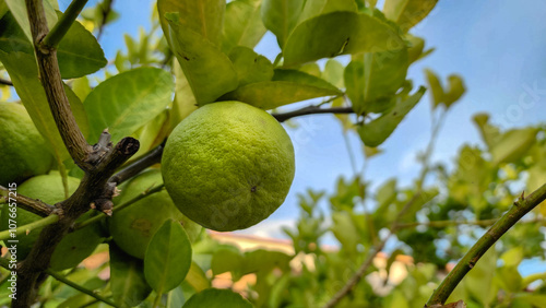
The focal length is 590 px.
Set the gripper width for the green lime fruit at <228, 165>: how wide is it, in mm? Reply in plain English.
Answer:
Roughly 61 millimeters.
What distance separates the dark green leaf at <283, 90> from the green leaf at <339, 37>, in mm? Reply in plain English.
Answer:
It's about 44 millimeters.
